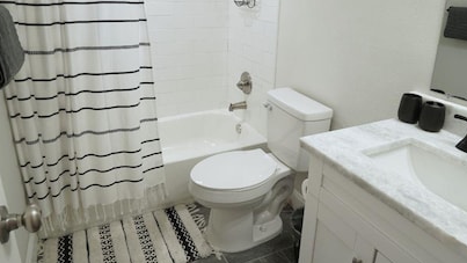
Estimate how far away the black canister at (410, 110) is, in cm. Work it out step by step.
Endpoints: (414, 93), (406, 123)
Physical size: about 12.8 cm
Size in the image = sqrt((414 - 406)^2 + (123 - 93)^2) = 31 px
Focal length: about 330 px
Distance from the camera = focal length * physical size / size in the image = 330 * 12.8 / 31 = 136.3 cm
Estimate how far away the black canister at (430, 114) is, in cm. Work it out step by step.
Endpoints: (431, 100), (431, 132)
Physical size: about 12.5 cm
Size in the image = 132 - 100 = 32 px
Distance from the camera = focal length * physical size / size in the image = 330 * 12.5 / 32 = 128.9 cm
